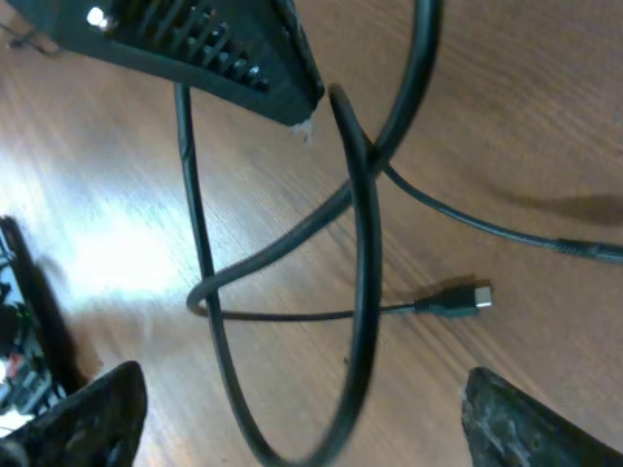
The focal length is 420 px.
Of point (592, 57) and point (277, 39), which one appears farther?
point (592, 57)

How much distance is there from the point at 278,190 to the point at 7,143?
54.8 cm

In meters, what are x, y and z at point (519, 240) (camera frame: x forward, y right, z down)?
(0.286, 0.141, 0.005)

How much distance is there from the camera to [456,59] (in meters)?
0.335

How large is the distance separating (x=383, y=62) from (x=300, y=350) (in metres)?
0.257

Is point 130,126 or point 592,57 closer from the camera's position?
point 592,57

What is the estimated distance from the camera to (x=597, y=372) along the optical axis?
0.827 feet

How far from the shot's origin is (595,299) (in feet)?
0.853

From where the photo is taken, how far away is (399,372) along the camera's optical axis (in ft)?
1.007

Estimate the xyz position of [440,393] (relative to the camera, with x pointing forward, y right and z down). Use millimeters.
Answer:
(291, 89, 111)

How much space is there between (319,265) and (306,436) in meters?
0.136

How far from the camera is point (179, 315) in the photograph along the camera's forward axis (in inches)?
16.46

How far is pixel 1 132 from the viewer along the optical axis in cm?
68.4

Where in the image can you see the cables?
(366, 247)

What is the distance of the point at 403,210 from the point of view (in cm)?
33.0

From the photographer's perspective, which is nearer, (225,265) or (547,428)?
(547,428)

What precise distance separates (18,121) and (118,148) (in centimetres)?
27.8

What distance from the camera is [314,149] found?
38.2 cm
